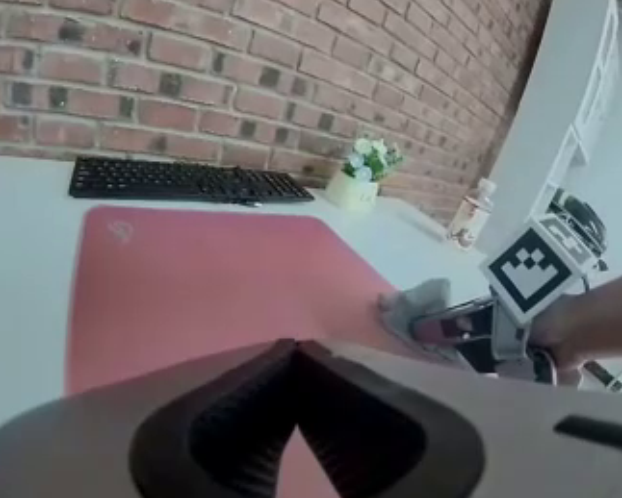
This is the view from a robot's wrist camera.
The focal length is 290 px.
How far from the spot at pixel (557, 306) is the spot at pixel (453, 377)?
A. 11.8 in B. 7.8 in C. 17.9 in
B
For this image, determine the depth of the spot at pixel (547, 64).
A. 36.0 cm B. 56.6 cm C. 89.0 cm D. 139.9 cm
C
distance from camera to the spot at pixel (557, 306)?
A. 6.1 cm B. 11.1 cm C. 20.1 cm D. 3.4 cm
C
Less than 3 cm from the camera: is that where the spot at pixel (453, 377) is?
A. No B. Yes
A
